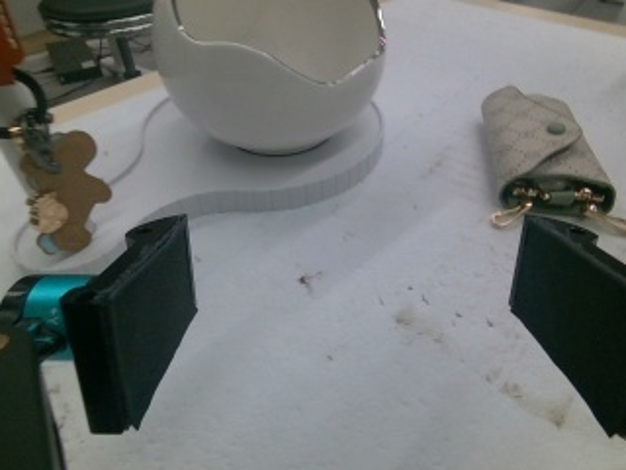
### Depth to the surface at <394, 396>, please.
A) 166 mm
B) 494 mm
C) 96 mm
D) 287 mm
A

### Depth to the surface at <423, 255>, please.
A) 108 mm
B) 222 mm
B

### Depth to the surface at <290, 286>, please.
A) 423 mm
B) 101 mm
C) 49 mm
D) 206 mm
D

### Depth to the surface at <587, 373>, please.
A) 79 mm
B) 22 mm
C) 11 mm
D) 42 mm
A

### Depth to the surface at <71, 404>, please.
A) 165 mm
B) 99 mm
A

### Depth to the surface at <51, 28>, please.
A) 8544 mm
B) 950 mm
C) 4108 mm
D) 1975 mm
B

### Need depth of the surface at <439, 339> from the camera.
A) 124 mm
B) 275 mm
C) 411 mm
D) 185 mm
D

